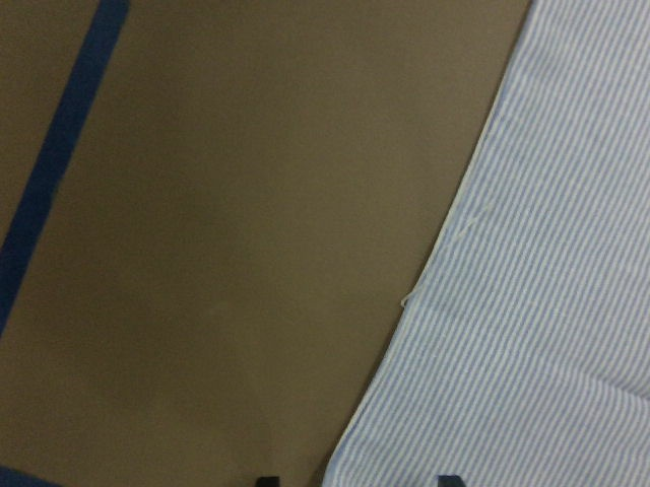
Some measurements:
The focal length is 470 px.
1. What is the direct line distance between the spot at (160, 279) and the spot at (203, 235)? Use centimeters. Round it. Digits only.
2
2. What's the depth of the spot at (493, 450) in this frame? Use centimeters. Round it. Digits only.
16
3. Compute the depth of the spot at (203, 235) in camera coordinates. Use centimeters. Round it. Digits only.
16
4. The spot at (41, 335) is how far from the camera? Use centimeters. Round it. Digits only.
15
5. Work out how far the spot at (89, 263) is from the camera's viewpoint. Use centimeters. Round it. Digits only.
16
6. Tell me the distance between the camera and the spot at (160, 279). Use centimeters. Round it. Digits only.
16
